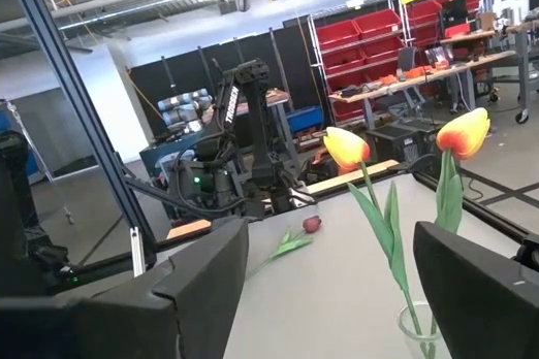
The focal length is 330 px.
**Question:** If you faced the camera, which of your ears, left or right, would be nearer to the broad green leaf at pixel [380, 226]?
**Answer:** left

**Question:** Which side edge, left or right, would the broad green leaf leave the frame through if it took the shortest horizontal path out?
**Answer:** right

